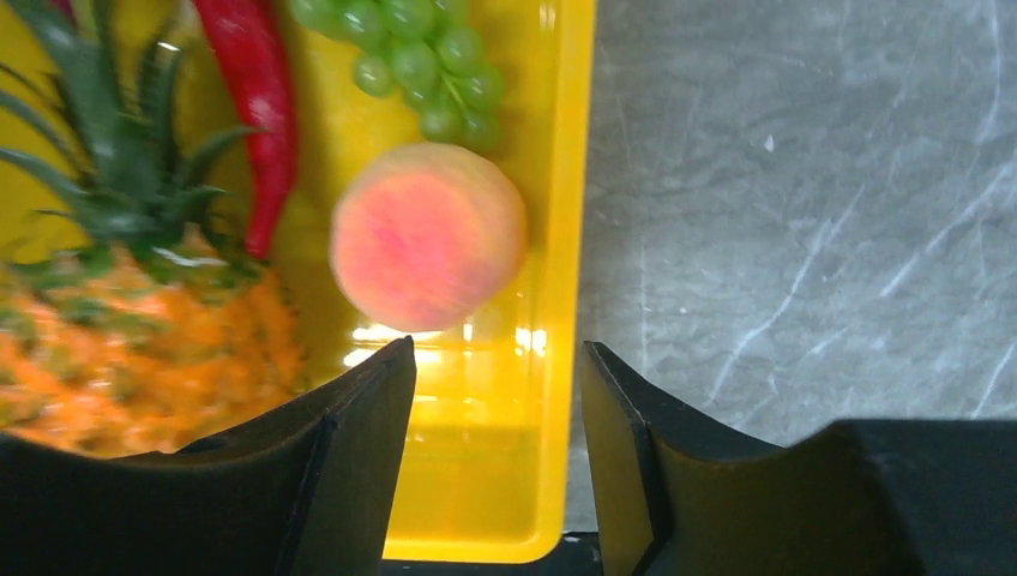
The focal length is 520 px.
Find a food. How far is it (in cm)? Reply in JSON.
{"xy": [428, 216], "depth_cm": 18.0}
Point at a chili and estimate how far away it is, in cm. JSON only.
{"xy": [248, 47], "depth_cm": 20.9}
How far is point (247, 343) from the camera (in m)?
0.192
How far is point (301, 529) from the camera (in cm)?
7.2
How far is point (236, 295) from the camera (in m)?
0.190
